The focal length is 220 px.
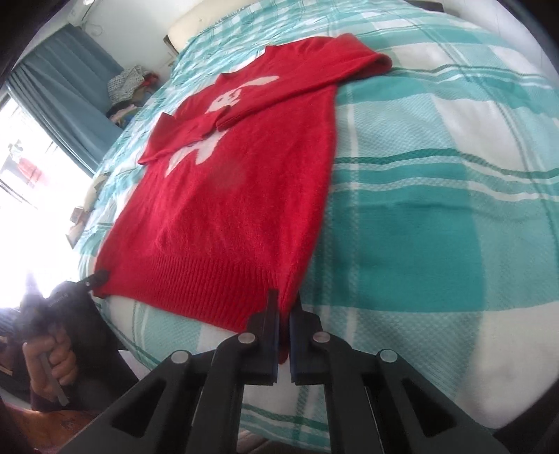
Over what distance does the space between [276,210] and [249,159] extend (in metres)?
0.060

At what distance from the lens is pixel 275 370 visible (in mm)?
67

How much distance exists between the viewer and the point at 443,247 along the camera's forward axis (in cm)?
8.7

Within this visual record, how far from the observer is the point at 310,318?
9.2cm

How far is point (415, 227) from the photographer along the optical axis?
3.81 inches

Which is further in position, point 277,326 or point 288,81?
point 288,81

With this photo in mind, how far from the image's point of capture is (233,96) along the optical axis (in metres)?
0.283

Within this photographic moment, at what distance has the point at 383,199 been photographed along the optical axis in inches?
4.28

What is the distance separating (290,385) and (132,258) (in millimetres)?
214

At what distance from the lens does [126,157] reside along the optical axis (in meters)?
0.524

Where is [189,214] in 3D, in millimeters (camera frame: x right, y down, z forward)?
(-79, -22, 173)

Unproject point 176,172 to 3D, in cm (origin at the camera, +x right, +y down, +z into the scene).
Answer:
(-12.8, -8.2, 23.0)

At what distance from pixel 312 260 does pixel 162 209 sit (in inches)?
7.06

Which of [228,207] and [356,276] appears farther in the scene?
[228,207]

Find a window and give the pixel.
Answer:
(21, 167)

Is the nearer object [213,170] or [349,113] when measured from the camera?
[349,113]

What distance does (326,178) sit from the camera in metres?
0.128

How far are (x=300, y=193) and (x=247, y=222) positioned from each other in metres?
0.041
